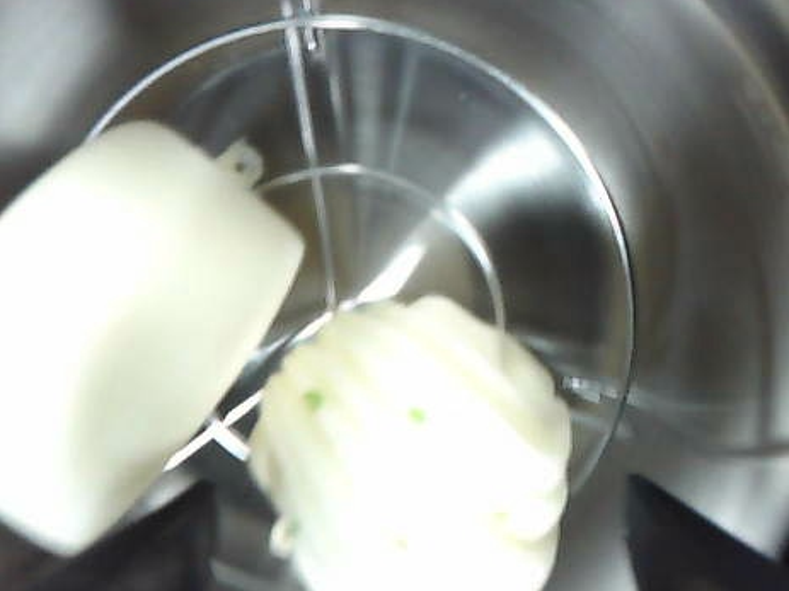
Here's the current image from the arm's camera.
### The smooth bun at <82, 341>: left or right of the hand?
left

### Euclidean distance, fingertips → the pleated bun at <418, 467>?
13mm

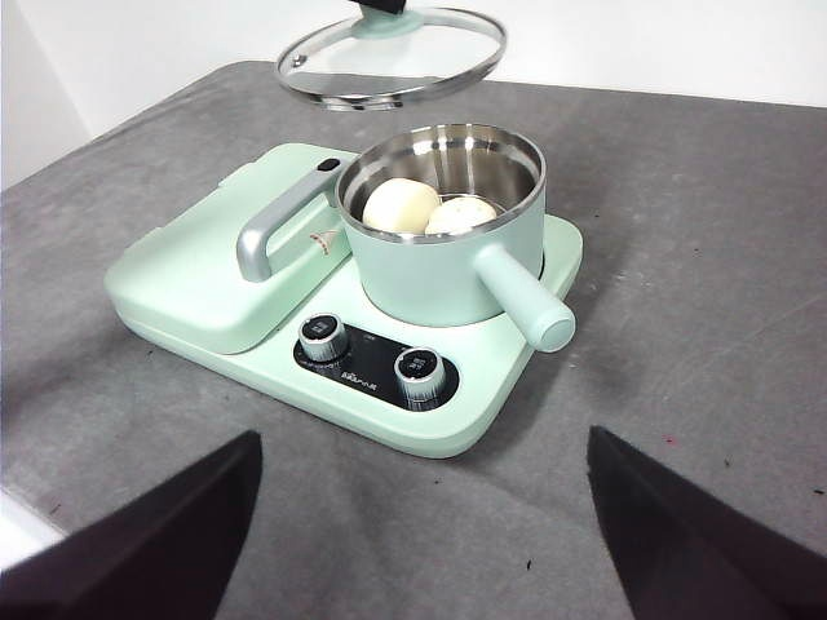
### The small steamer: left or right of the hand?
right

